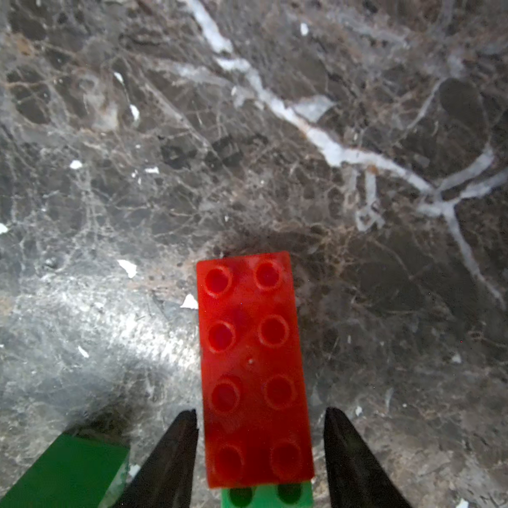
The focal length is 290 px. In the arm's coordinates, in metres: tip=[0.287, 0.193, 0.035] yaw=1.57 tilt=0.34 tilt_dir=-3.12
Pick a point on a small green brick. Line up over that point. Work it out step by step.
Small green brick: at (264, 492)
Spot straight below the gripper: (258, 423)
Gap right in the picture ≈ 0.002 m
Gap up in the picture ≈ -0.013 m
Picture right, in the arm's axes = (cos(yaw), sin(yaw)) = (cos(1.57), sin(1.57)) = (0.001, 1.000)
Picture up, in the arm's axes = (-sin(yaw), cos(yaw)) = (-1.000, 0.001)
Move = gap right × picture right + gap up × picture up = 0.002 × (0.001, 1.000) + (-0.013) × (-1.000, 0.001) = (0.013, 0.002) m
Target = tip + move = (0.287, 0.193) + (0.013, 0.002) = (0.300, 0.195) m
Distance to move = √(0.013² + 0.002²) = 0.013 m
Lined up already (within 0.02 m)? 0.013 < 0.02, so yes
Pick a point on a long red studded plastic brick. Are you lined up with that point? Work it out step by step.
Long red studded plastic brick: at (255, 404)
Spot straight below the gripper: (258, 423)
Gap right in the picture ≈ -0.001 m
Gap up in the picture ≈ 0.013 m
Picture right, in the arm's axes = (cos(yaw), sin(yaw)) = (cos(1.57), sin(1.57)) = (0.001, 1.000)
Picture up, in the arm's axes = (-sin(yaw), cos(yaw)) = (-1.000, 0.001)
Move = gap right × picture right + gap up × picture up = -0.001 × (0.001, 1.000) + 0.013 × (-1.000, 0.001) = (-0.013, -0.001) m
Target = tip + move = (0.287, 0.193) + (-0.013, -0.001) = (0.274, 0.192) m
Distance to move = √((-0.013)² + (-0.001)²) = 0.013 m
Lined up (within 0.02 m)? 0.013 < 0.02, so yes
